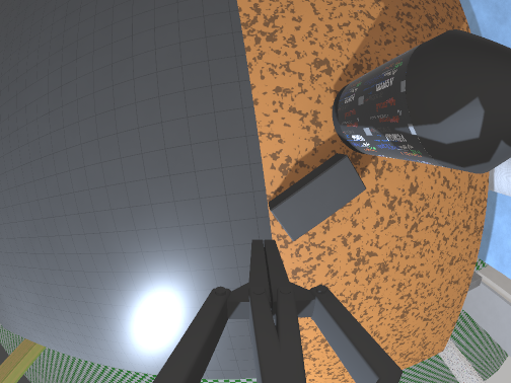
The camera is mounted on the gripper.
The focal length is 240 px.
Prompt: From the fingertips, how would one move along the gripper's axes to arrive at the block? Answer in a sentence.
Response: The fingertips need to go 0.044 m right, 0.021 m up and 0.042 m forward.

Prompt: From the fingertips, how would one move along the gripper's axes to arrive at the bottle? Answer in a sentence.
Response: The fingertips need to go 0.068 m right, 0.085 m up and 0.067 m back.

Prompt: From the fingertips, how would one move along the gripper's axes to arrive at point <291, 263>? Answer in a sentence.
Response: The fingertips need to go 0.033 m right, 0.053 m down and 0.067 m forward.

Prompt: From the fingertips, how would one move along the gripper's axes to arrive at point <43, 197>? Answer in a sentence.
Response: The fingertips need to go 0.260 m left, 0.012 m up and 0.075 m forward.

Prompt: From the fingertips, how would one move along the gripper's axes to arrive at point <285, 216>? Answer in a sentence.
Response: The fingertips need to go 0.020 m right, 0.005 m up and 0.042 m forward.

